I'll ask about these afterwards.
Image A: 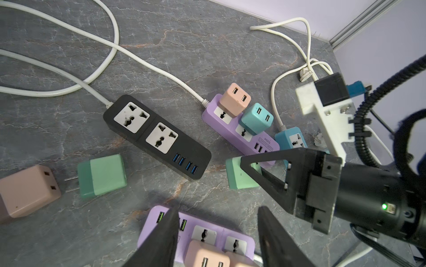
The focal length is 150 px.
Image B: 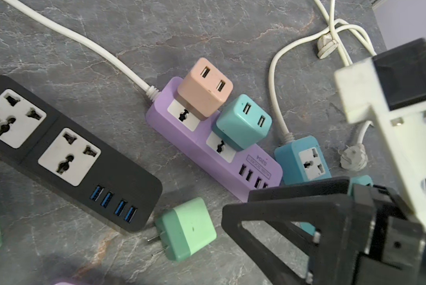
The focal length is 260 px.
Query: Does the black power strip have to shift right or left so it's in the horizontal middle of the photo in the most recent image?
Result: right
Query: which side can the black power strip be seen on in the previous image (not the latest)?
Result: left
